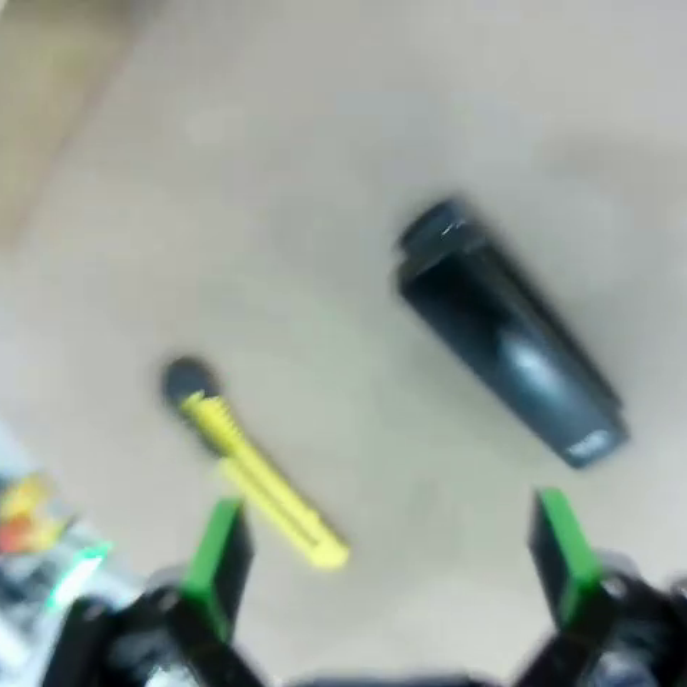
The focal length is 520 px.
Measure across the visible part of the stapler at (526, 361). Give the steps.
Real span ~ 12.3 cm
Opposite edges: (413, 222), (605, 457)
Apparent span = sqrt((605 - 413)**2 + (457 - 222)**2) = 303 px
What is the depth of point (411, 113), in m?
0.190
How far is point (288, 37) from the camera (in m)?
0.185
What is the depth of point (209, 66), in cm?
19.6
